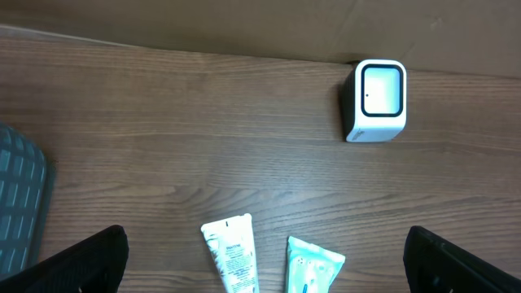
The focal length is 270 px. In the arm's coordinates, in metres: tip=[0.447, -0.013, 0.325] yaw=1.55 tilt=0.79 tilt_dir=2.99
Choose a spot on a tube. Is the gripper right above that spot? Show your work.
Tube: pixel (229, 232)
Spot straight below the gripper: (233, 237)
Offset right in the picture ≈ -0.006 m
Offset up in the picture ≈ 0.007 m
Picture right, in the arm's axes = (cos(yaw), sin(yaw)) = (cos(1.55), sin(1.55)) = (0.021, 1.000)
Picture up, in the arm's axes = (-sin(yaw), cos(yaw)) = (-1.000, 0.021)
Move = offset right · picture right + offset up · picture up = -0.006 · (0.021, 1.000) + 0.007 · (-1.000, 0.021) = (-0.007, -0.006) m
Goal = tip + move = (0.447, -0.013) + (-0.007, -0.006) = (0.440, -0.019) m
Length of the move = √((-0.007)² + (-0.006)²) = 0.009 m
Lined up (within 0.02 m)? 0.009 < 0.02, so yes
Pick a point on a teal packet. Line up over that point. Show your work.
Teal packet: pixel (315, 264)
Spot straight below the gripper: (233, 237)
Offset right in the picture ≈ 0.122 m
Offset up in the picture ≈ -0.036 m
Picture right, in the arm's axes = (cos(yaw), sin(yaw)) = (cos(1.55), sin(1.55)) = (0.021, 1.000)
Picture up, in the arm's axes = (-sin(yaw), cos(yaw)) = (-1.000, 0.021)
Move = offset right · picture right + offset up · picture up = 0.122 · (0.021, 1.000) + (-0.036) · (-1.000, 0.021) = (0.039, 0.121) m
Goal = tip + move = (0.447, -0.013) + (0.039, 0.121) = (0.486, 0.108) m
Length of the move = √(0.039² + 0.121²) = 0.127 m
Lined up to begin with (within 0.02 m)? 0.127 ≥ 0.02, so no
